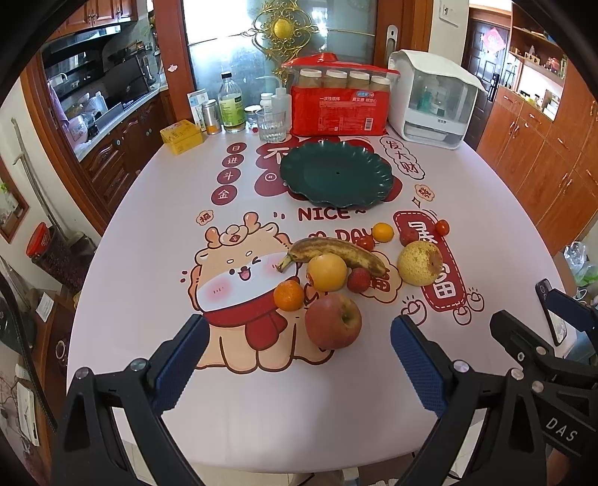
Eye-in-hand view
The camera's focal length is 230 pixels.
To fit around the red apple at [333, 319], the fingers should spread 6.5 cm.
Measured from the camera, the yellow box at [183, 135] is 55.4 cm away.
